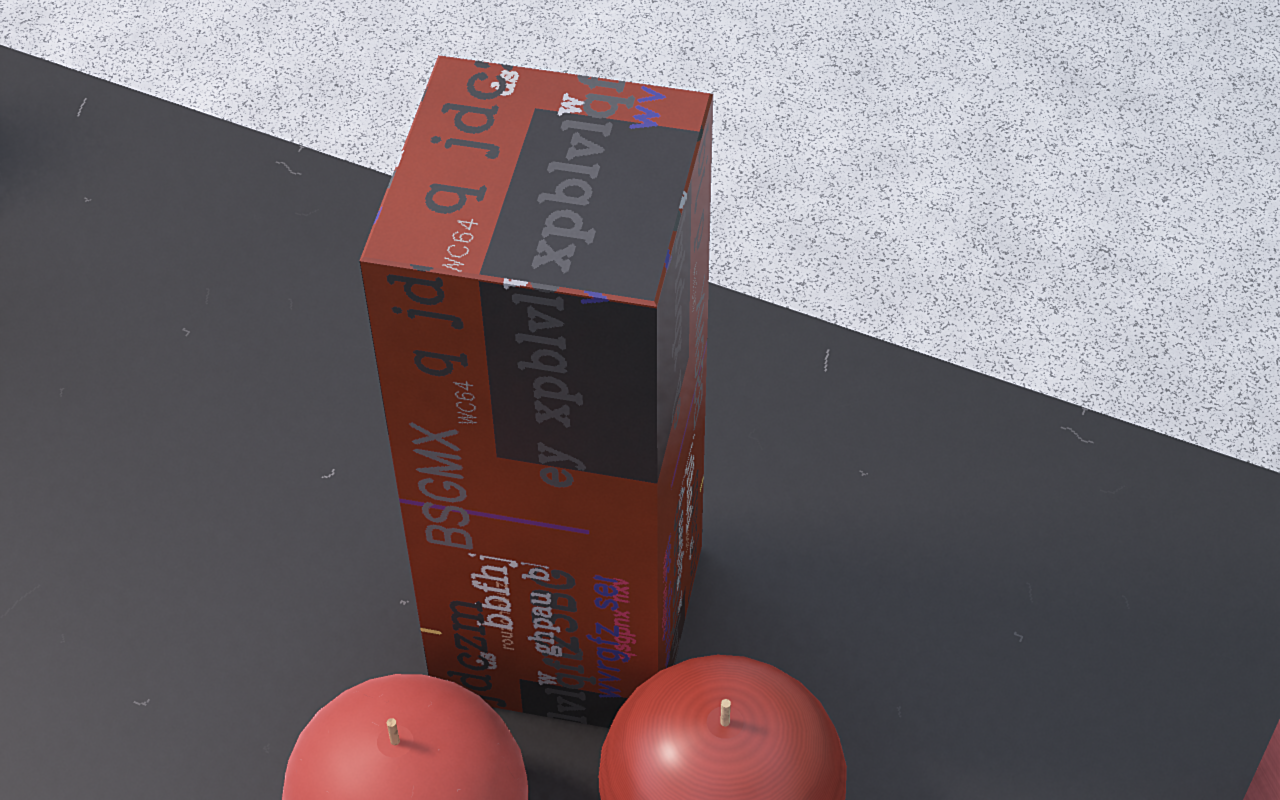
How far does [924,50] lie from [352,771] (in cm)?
128.2

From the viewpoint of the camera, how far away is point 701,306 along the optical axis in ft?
1.913

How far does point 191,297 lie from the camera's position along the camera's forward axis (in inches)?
29.92

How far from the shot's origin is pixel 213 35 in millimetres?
1778

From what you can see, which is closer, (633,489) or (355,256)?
(633,489)

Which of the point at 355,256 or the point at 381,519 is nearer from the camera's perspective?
the point at 381,519

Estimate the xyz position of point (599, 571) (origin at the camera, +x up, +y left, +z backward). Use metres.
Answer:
(-0.046, 0.011, -0.585)

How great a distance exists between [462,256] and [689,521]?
16.6 centimetres

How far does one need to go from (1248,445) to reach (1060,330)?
6.24 inches

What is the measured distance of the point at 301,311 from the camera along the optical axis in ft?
2.479

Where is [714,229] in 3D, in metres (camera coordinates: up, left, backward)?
(0.129, -0.056, -1.642)

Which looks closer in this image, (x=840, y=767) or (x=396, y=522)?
(x=840, y=767)

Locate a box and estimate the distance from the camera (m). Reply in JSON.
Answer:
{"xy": [547, 377], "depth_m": 0.522}

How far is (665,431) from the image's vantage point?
547mm

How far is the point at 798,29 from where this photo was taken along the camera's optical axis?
69.96 inches

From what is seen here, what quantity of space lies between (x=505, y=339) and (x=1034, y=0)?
1.369 m

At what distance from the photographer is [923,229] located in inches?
64.58

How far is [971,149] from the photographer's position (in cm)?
169.2
